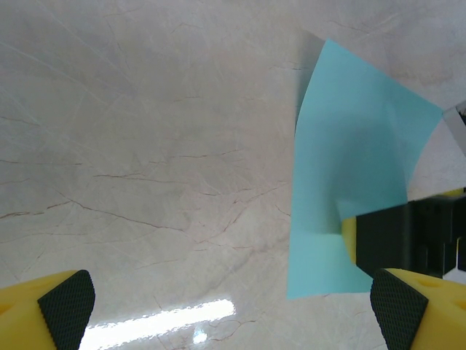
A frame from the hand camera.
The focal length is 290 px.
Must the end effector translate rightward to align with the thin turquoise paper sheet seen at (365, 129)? yes
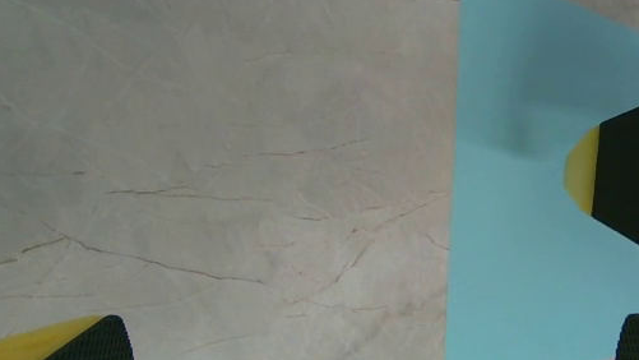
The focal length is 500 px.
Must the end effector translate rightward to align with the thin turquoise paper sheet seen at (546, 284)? yes
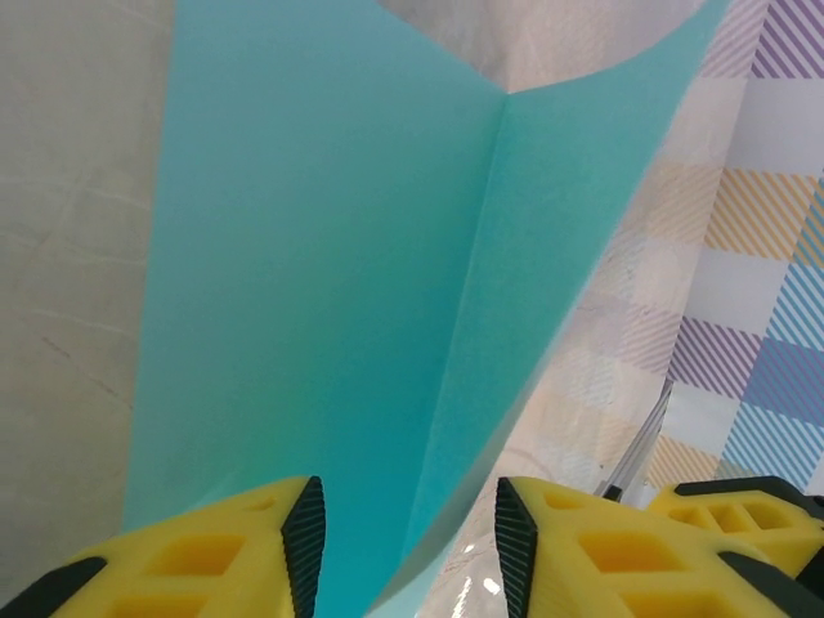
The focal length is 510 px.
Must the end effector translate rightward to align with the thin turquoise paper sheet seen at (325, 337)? no
